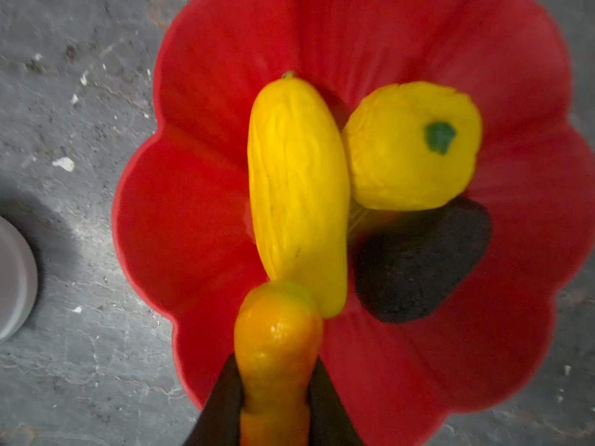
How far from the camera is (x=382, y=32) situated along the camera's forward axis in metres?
0.14

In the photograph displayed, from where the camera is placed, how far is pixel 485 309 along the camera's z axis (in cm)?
16.6

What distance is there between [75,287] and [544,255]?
0.29 meters

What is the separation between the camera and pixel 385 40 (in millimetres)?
147

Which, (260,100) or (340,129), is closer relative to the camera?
(260,100)

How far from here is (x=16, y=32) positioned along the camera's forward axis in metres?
0.14

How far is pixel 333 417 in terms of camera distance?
6.5 centimetres

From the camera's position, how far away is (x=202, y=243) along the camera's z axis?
14.5cm

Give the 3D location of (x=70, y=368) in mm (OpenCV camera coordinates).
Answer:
(-158, 95, 162)

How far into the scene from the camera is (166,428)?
0.18 metres

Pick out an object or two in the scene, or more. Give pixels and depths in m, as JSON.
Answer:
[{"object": "orange-red fruit", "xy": [279, 332], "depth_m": 0.072}]

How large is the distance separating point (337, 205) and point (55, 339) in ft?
0.67

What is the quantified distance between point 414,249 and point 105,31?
221 millimetres

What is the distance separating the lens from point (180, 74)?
4.57 inches

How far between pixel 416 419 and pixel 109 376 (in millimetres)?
202

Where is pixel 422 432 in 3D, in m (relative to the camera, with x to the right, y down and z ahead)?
(0.070, 0.111, 0.149)

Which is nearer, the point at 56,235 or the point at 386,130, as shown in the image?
the point at 386,130
